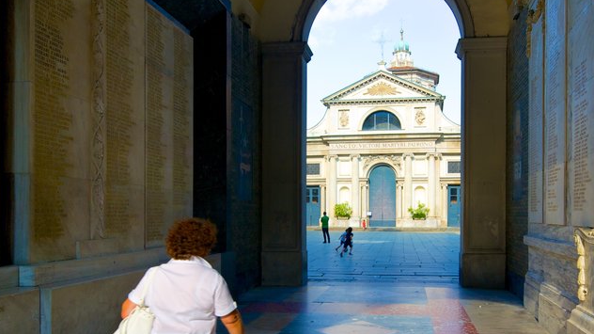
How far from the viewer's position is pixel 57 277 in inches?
200

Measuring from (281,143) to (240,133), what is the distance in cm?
148

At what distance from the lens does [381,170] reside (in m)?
44.7

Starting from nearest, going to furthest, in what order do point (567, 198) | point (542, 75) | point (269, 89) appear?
point (567, 198)
point (542, 75)
point (269, 89)

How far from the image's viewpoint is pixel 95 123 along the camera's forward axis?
5871 millimetres

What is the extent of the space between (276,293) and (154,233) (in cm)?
389

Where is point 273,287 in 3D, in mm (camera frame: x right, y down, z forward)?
(-467, 2576, 11131)

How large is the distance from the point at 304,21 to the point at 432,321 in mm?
7058

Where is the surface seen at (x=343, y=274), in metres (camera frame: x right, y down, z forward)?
(1.25, 2.79, 13.25)

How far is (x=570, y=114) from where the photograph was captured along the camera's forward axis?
6120 mm

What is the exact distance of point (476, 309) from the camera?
835cm

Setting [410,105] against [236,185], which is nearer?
[236,185]

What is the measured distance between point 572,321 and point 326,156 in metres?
40.3

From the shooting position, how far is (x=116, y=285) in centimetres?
580

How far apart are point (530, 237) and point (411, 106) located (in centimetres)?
3873

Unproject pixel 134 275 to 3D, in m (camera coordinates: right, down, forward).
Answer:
(-1.81, 1.23, 6.15)

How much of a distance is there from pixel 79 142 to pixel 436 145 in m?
40.1

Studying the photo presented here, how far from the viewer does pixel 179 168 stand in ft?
26.7

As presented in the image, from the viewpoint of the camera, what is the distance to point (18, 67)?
16.1ft

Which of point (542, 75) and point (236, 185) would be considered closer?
point (542, 75)

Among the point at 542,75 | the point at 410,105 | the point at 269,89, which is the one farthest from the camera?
the point at 410,105

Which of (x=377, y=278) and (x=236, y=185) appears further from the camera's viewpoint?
(x=377, y=278)

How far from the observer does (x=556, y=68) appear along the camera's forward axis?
6777 millimetres
